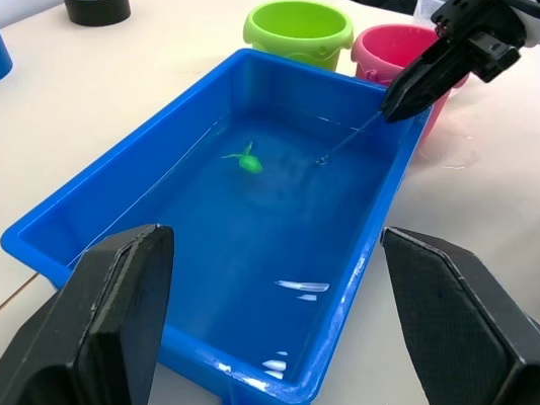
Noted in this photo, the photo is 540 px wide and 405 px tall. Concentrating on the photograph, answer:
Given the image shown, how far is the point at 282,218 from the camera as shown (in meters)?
0.322

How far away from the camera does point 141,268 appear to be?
6.9 centimetres

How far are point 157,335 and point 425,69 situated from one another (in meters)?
0.269

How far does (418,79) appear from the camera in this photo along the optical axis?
284 millimetres

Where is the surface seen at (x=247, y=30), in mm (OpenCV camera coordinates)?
(-25, -182, 429)

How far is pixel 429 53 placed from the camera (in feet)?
0.926

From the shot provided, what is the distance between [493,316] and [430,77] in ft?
0.829

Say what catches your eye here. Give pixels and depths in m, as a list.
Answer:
- single green fish (244, 158): 0.366 m

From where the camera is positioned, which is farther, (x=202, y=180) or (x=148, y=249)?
(x=202, y=180)

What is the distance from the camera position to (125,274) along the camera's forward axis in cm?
6.6

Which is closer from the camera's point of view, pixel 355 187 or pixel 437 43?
pixel 437 43

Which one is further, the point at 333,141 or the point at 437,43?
the point at 333,141

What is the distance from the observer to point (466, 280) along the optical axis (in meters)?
0.067

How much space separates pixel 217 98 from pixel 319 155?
0.359 feet

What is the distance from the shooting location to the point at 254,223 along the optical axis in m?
0.316

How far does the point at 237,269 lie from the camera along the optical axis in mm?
283

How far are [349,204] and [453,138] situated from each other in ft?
0.617

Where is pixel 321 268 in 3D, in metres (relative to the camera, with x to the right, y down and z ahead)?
(0.037, 0.049, 0.288)
